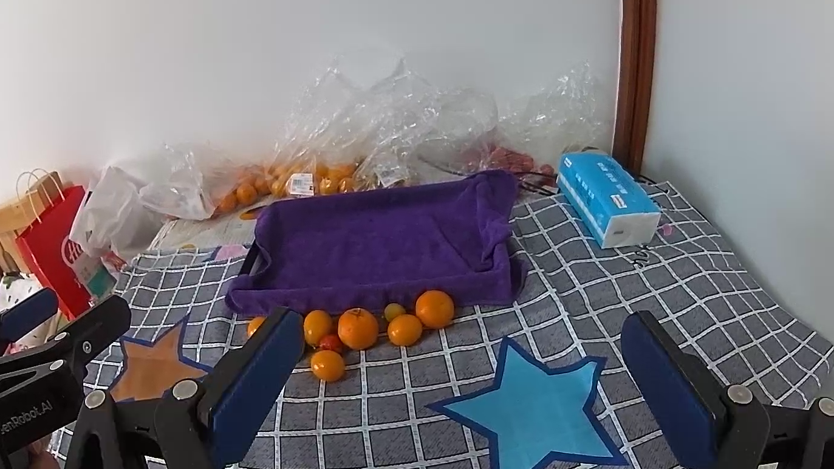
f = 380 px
Query: Which way could the small orange at (433,307) slide in the image and risk hitting the blue tissue pack, left or right? Answer in JSON.
Result: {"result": "right"}
Query: With only a small cloth at hand, which would be harder to cover completely, the blue tissue pack or the small orange at (433,307)? Answer in JSON.
Result: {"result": "the blue tissue pack"}
Query: If y coordinates were measured upward from the bottom edge of the photo, which of the oval orange fruit at (406,326) or the blue tissue pack would have the smaller y? Answer in JSON.
Result: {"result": "the oval orange fruit"}
Query: If a pointer moved straight across the picture from right to left, would it pass the oval orange fruit at (406,326) before the blue tissue pack? Answer in JSON.
Result: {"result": "no"}
Query: A snug case is made for the small orange at (433,307) and another for the blue tissue pack. Which case should the gripper reach for to store the small orange at (433,307), the bigger box or the smaller box? Answer in JSON.
Result: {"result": "the smaller box"}
